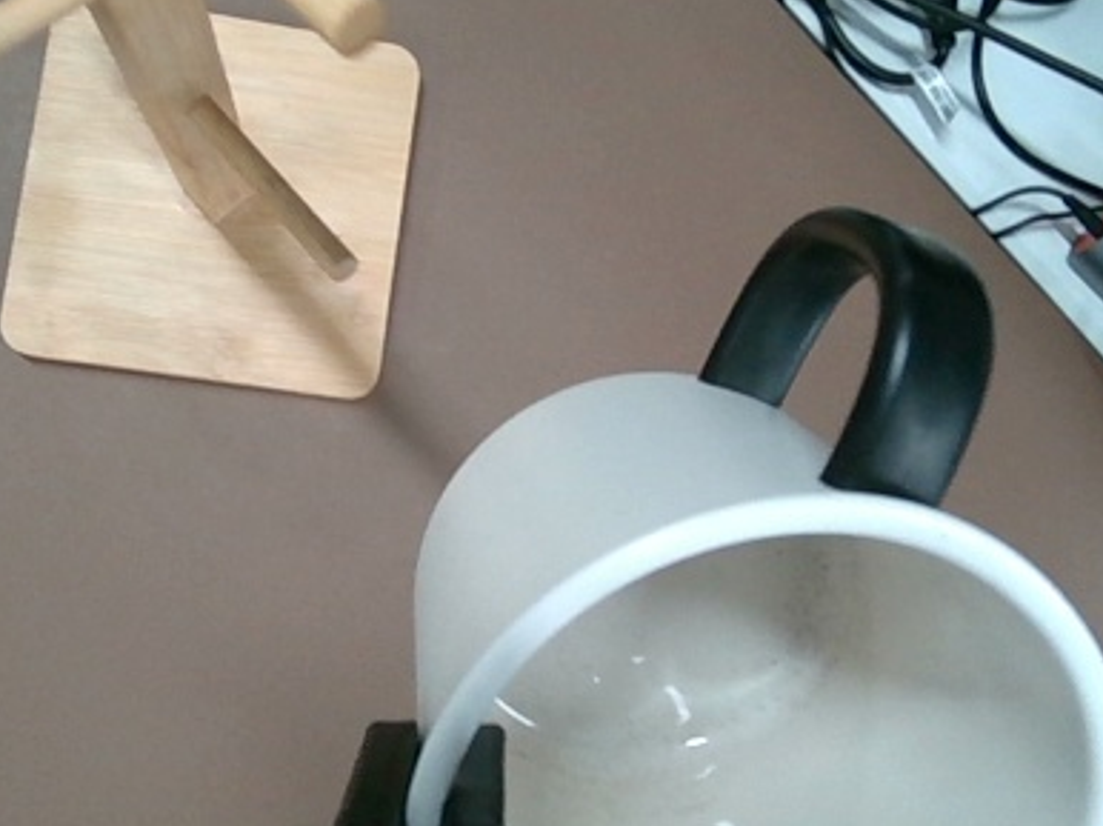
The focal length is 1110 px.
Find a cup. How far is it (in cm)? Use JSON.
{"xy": [761, 670], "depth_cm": 22.1}
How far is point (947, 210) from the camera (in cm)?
53.5
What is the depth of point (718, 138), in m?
0.523
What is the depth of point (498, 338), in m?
0.502
